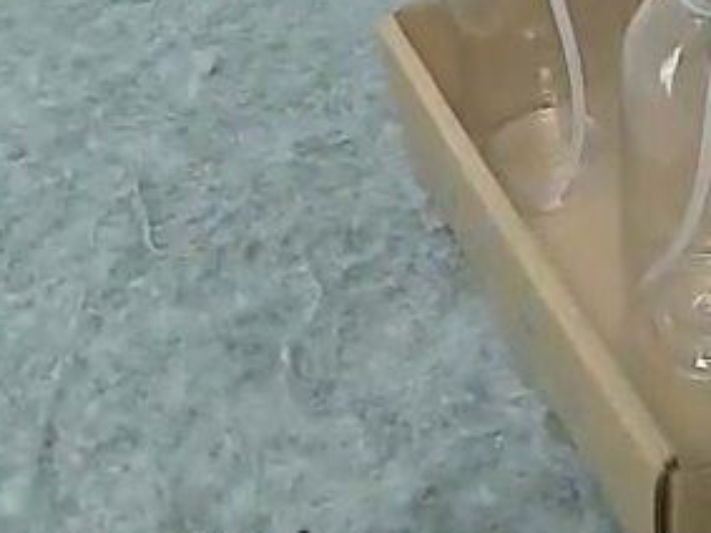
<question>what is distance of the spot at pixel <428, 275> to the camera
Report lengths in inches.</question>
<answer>12.3 inches</answer>
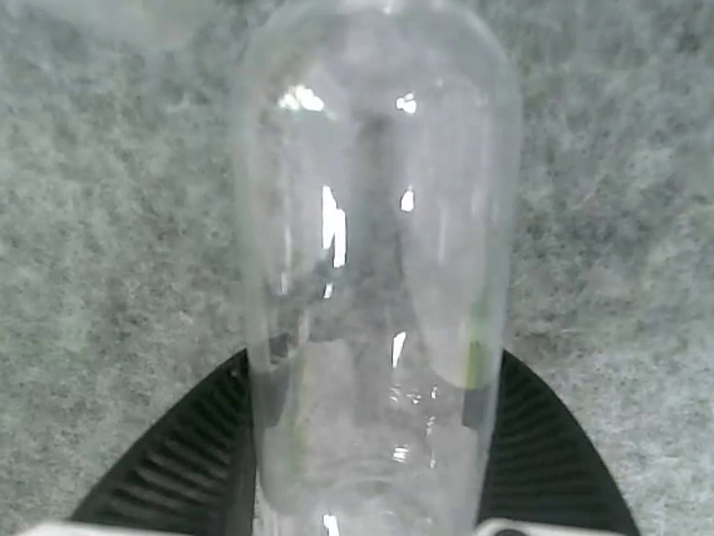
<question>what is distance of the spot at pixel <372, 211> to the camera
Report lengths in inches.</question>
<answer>4.0 inches</answer>
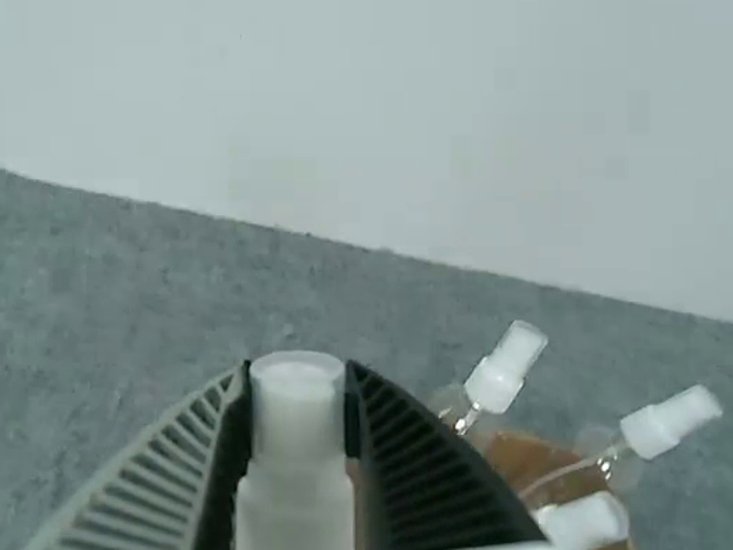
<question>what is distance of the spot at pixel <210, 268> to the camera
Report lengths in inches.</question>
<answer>16.8 inches</answer>
